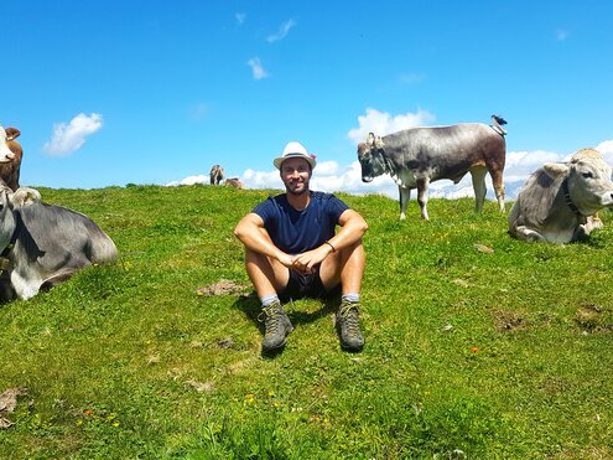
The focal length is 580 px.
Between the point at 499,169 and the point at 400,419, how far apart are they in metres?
12.6

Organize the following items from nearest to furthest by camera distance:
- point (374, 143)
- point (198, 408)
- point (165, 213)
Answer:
point (198, 408) → point (374, 143) → point (165, 213)

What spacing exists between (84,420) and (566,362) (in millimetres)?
4960

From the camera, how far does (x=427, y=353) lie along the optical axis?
6.56 m

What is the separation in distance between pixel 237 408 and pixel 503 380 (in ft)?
8.99

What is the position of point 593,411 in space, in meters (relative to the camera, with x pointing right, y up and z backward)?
(2.66, -1.67, -5.31)

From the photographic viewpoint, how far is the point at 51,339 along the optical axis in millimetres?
7601

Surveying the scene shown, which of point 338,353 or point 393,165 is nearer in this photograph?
point 338,353

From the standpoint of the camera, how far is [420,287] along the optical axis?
8.74 meters

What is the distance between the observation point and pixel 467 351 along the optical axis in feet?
21.8

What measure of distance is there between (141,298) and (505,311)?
17.1 ft

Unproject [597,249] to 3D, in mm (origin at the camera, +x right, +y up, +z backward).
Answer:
(5362, -365, -10562)

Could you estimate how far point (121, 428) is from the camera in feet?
17.4

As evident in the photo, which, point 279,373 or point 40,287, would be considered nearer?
point 279,373

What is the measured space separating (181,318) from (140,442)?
292 centimetres

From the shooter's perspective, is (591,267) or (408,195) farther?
(408,195)

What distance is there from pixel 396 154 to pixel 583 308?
28.6 ft

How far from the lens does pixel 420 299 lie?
8.17 m

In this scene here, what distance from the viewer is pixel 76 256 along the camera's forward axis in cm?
978

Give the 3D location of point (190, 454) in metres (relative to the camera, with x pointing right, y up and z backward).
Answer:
(-0.82, -1.58, -4.15)

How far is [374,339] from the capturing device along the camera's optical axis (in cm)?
690

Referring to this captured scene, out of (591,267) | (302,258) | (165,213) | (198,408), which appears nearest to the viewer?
(198,408)

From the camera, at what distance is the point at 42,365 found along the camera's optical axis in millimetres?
6768
